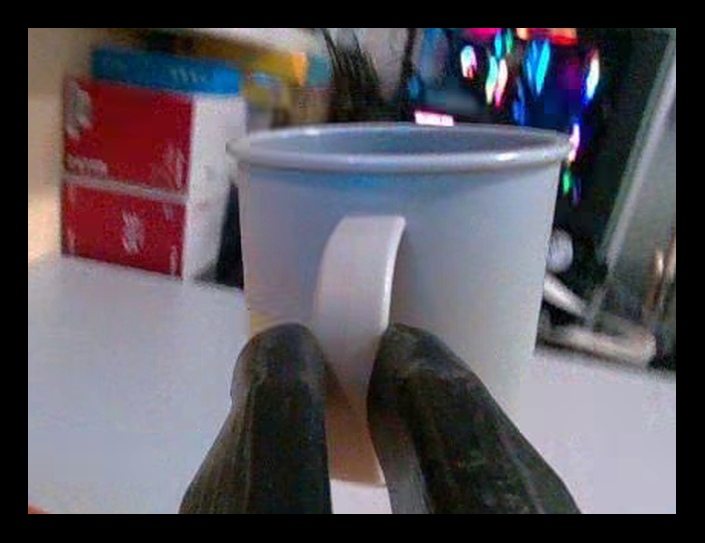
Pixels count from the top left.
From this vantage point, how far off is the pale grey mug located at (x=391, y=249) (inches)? about 4.1 inches
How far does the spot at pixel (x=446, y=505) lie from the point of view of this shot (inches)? about 2.4 inches
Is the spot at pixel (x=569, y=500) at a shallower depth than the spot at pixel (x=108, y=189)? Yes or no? yes
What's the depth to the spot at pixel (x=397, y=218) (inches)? about 4.4 inches
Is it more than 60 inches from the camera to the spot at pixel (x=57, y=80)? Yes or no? no
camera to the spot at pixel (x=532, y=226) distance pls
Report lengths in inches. about 5.1 inches
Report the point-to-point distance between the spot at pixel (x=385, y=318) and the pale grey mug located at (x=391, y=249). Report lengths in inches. about 0.5 inches
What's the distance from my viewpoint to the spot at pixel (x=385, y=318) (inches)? about 3.9 inches
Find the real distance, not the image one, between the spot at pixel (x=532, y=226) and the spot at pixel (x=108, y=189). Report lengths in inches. about 25.2 inches
